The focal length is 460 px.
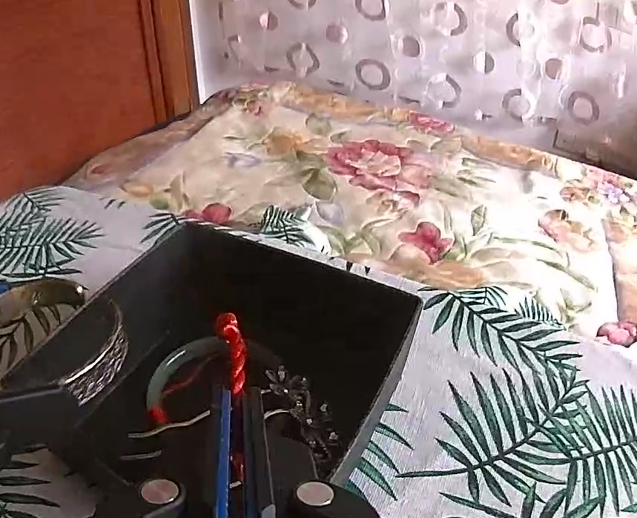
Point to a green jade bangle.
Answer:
(179, 375)

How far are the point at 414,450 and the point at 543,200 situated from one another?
938 mm

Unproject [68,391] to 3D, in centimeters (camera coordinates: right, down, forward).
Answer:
(-6.3, 3.4, 10.0)

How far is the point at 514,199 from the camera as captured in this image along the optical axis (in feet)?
3.152

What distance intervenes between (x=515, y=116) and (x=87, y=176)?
5.510 ft

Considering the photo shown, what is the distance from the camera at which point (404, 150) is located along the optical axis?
1.120 m

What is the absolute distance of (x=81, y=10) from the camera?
2.841ft

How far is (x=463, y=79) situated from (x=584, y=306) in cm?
137.9

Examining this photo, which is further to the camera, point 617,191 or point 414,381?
point 617,191

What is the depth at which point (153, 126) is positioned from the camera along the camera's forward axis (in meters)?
1.220

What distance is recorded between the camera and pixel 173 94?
128.2 centimetres

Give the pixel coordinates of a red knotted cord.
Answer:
(231, 342)

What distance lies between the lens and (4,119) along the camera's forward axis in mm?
762

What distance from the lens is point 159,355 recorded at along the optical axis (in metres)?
0.222

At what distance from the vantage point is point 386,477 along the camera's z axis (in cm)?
18.1

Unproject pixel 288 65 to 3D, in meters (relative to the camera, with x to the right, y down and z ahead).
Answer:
(-0.115, -0.910, 2.017)

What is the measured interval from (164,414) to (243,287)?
0.073 m

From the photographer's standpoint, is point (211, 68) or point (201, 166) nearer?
point (201, 166)

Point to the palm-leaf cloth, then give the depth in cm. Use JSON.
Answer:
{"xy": [572, 457], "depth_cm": 18.6}

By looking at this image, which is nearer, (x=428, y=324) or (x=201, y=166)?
(x=428, y=324)
